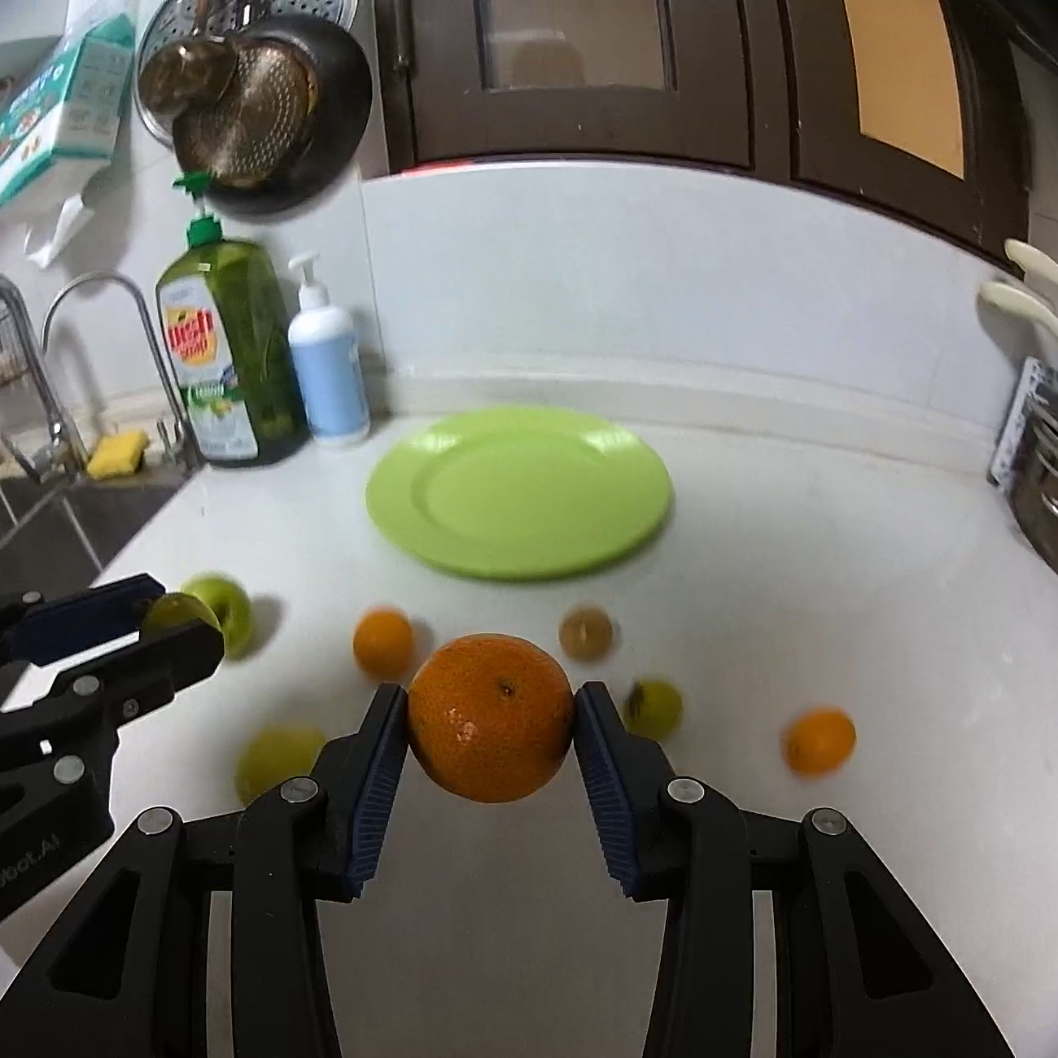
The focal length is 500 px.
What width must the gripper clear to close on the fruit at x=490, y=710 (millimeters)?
About 37 millimetres across.
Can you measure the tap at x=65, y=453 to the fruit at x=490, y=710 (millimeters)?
Close to 755 millimetres.
